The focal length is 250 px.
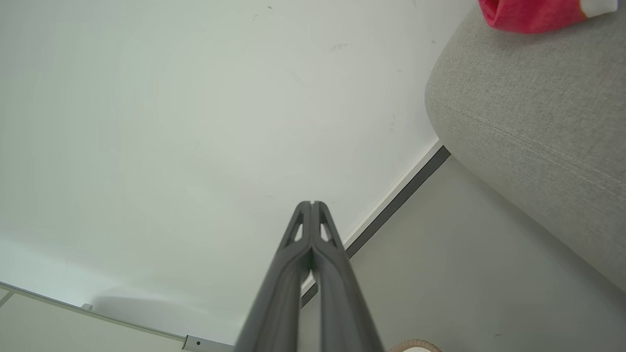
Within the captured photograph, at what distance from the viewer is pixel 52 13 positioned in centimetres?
48.9

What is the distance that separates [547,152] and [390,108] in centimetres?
47.6

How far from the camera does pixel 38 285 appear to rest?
0.833m

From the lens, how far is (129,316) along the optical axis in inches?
36.94

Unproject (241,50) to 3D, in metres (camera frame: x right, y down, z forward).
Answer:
(-0.155, -0.274, 0.558)

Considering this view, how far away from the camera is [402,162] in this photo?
2.372 feet

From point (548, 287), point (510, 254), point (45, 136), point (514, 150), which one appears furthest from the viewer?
point (45, 136)

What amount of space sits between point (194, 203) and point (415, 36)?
71.7 centimetres

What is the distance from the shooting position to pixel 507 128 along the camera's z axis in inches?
9.25

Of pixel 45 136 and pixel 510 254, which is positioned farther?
pixel 45 136

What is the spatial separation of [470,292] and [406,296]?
167mm

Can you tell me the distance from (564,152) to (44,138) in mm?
957

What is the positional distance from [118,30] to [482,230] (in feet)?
2.890

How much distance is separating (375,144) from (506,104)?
0.455 metres

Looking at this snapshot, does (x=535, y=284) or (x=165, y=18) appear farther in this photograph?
(x=165, y=18)

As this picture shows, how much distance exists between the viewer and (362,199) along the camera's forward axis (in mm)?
776

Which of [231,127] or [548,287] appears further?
[231,127]

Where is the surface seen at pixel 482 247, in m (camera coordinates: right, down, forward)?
(0.362, 0.152, 0.518)

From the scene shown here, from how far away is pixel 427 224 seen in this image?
673 millimetres

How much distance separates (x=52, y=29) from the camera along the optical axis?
50.1 cm

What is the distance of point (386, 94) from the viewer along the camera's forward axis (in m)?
0.629

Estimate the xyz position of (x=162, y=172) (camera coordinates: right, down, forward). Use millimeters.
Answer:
(-408, -10, 675)

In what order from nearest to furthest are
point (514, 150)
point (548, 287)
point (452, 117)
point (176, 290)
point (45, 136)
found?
point (514, 150) → point (452, 117) → point (548, 287) → point (45, 136) → point (176, 290)
